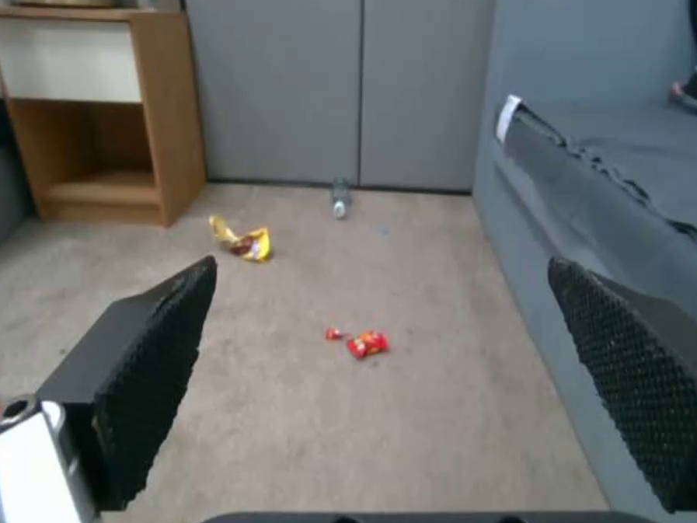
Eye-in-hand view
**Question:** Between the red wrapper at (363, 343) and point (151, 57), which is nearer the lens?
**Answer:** The red wrapper at (363, 343).

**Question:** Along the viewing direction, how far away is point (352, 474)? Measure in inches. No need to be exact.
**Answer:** 22 inches.

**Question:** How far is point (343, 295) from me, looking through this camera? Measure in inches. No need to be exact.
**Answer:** 36 inches.

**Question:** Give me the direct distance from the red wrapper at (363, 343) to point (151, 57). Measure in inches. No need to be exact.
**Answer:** 33 inches.

